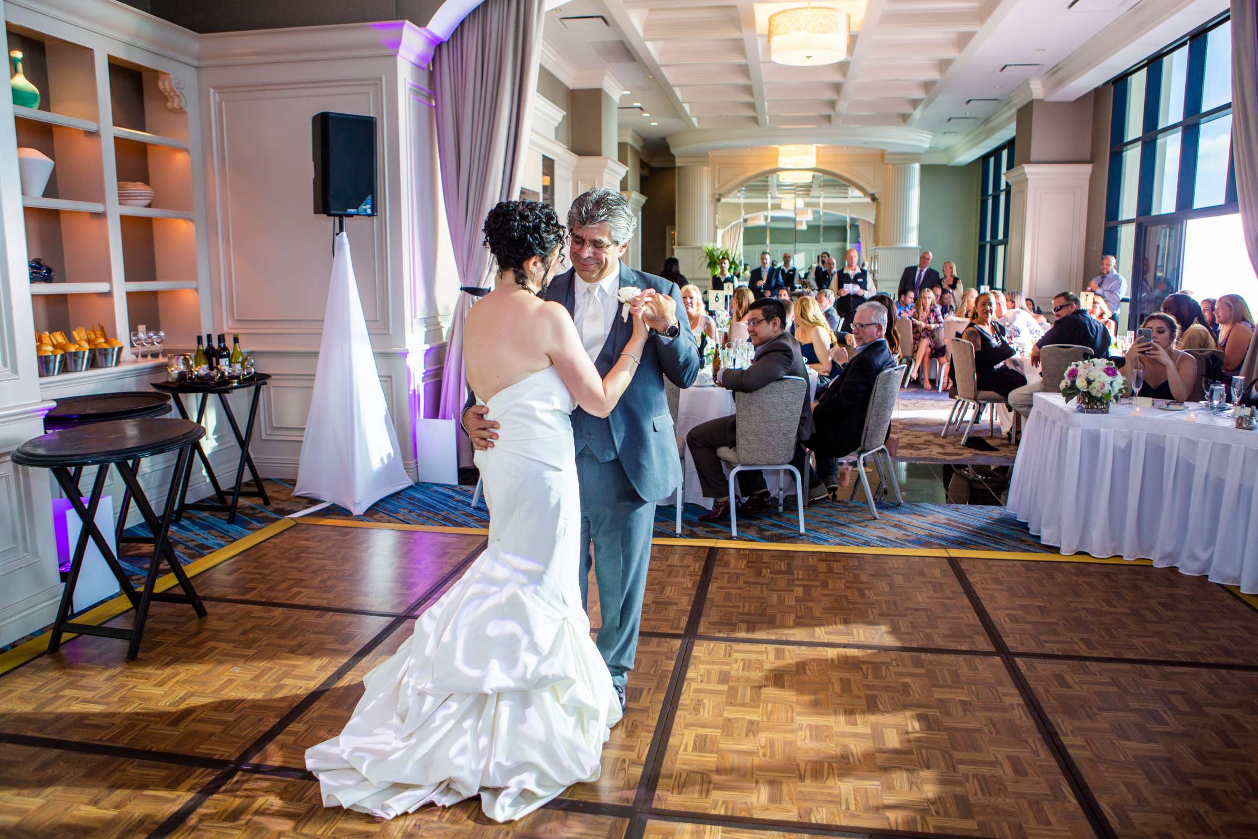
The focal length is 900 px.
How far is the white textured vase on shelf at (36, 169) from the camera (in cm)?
469.5
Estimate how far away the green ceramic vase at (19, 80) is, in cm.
459.4
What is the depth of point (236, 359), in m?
5.473
